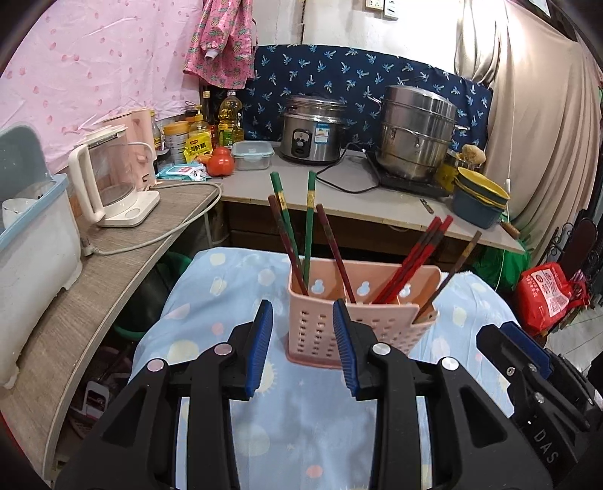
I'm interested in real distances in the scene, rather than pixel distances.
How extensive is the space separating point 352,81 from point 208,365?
3.651 ft

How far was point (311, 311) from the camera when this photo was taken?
22.6 cm

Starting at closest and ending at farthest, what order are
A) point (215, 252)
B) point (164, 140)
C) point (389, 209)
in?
point (215, 252), point (389, 209), point (164, 140)

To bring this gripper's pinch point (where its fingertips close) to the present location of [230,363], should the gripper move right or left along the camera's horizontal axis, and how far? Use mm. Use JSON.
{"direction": "left", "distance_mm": 25}

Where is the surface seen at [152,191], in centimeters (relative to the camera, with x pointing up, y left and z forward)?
(13.6, 38.2, 49.3)

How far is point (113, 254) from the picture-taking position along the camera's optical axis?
1.114 ft

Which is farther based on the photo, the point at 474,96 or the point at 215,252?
the point at 474,96

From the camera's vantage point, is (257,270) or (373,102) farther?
(373,102)

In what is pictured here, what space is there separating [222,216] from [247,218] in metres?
0.09

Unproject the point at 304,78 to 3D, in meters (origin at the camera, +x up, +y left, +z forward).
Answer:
(0.753, -0.011, 0.854)

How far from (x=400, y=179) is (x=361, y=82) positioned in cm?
51.6

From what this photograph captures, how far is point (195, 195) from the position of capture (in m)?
0.54

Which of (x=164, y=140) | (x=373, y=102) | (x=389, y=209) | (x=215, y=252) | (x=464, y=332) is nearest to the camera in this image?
(x=464, y=332)

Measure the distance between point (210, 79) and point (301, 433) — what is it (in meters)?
1.18

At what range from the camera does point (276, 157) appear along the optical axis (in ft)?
2.96

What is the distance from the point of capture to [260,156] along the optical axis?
2.377ft

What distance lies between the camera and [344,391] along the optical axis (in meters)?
0.26

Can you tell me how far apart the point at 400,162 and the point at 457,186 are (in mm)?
215

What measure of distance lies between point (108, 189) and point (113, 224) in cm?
10.4

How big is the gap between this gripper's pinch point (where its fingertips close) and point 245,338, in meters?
0.05

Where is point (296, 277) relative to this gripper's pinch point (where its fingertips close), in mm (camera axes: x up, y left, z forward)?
(-1, 5, 123)

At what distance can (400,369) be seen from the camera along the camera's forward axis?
0.06 metres

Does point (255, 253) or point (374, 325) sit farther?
point (255, 253)

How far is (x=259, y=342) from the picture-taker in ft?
0.29

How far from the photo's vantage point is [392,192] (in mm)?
734

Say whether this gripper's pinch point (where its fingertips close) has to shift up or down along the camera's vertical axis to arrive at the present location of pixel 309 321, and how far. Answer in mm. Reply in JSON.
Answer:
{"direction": "down", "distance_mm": 46}

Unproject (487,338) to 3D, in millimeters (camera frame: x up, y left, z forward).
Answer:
(-57, -113, 99)
